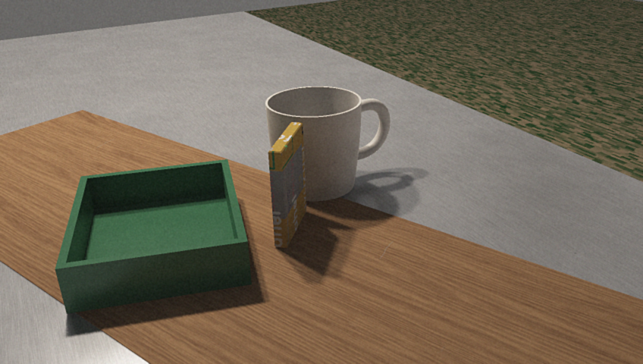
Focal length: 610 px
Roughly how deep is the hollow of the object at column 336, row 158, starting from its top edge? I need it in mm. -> 70
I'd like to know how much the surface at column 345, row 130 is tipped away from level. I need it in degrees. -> 88
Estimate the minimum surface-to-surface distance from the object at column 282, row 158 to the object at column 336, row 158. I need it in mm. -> 11
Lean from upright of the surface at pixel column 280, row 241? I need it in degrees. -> 0
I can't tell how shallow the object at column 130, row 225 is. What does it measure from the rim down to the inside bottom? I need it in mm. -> 27
